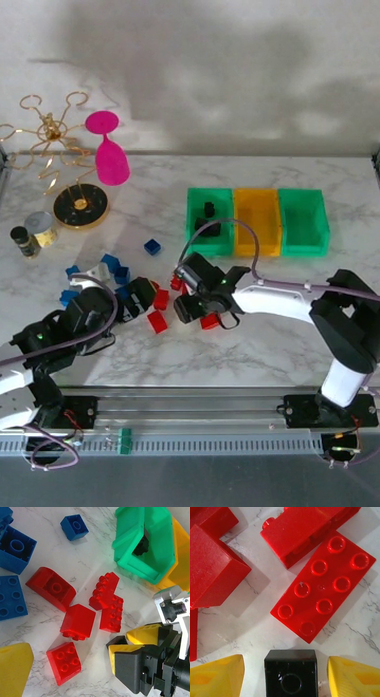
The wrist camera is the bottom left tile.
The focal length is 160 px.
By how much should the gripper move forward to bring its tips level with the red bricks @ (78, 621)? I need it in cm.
9.9
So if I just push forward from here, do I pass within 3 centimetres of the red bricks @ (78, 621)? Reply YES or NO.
NO
